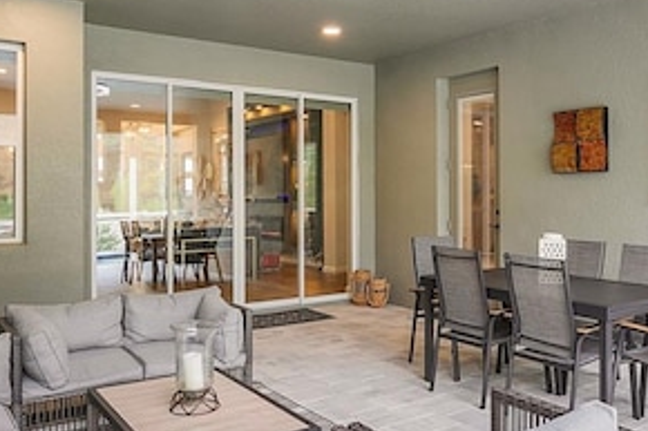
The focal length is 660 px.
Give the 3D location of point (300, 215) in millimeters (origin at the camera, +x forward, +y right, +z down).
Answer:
(7712, -235, -10)

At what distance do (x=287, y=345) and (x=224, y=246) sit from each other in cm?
182

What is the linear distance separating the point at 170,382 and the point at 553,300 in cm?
204

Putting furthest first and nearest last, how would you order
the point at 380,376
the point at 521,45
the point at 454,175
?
the point at 454,175, the point at 521,45, the point at 380,376

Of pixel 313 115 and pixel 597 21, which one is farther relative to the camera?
pixel 313 115

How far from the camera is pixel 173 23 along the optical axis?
20.3ft

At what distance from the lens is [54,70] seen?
5387 millimetres

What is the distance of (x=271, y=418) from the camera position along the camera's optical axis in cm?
270

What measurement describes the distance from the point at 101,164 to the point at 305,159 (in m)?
2.22

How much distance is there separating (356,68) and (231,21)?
2.14m

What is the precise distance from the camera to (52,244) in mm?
5426

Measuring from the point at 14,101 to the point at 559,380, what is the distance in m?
4.55

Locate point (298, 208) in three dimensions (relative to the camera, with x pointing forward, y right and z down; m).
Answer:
(7.72, -0.26, -0.09)

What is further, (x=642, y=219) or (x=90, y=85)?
(x=90, y=85)

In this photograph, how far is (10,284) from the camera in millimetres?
5346

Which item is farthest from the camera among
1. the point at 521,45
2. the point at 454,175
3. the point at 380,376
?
the point at 454,175

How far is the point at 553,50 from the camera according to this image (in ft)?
18.0

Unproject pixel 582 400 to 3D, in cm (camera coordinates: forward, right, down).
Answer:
(399, 161, 115)

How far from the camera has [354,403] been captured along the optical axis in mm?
4178

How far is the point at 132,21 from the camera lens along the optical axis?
6135 mm

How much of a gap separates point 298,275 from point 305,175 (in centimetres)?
116

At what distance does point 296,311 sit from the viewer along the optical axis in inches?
288

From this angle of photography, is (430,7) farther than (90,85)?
No
